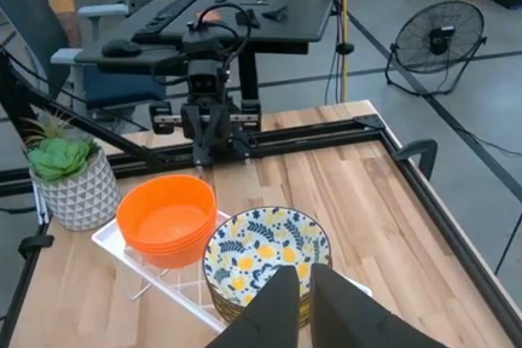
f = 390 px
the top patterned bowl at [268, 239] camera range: 430 millimeters.
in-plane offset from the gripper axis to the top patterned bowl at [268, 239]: Left 9 millimeters, then down 122 millimeters.
